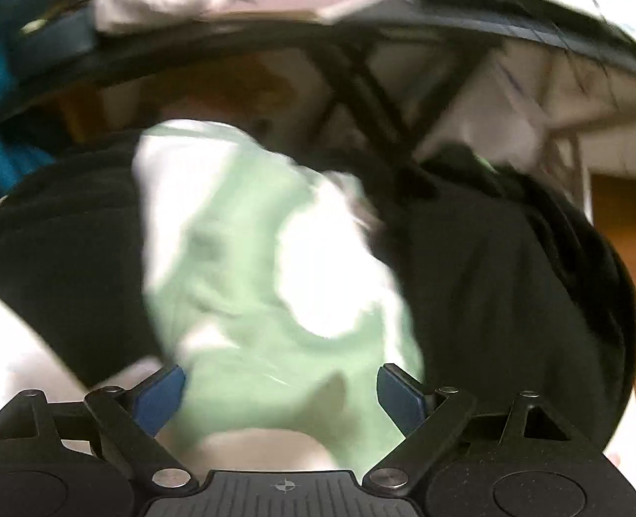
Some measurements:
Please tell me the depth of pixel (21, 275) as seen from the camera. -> 156 millimeters.
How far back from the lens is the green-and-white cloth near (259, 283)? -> 152 millimeters.
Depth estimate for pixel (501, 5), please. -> 309 millimeters.
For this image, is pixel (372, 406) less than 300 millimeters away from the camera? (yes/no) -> Yes.
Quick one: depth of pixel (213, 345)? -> 135 millimeters.
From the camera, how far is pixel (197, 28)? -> 332 millimeters.
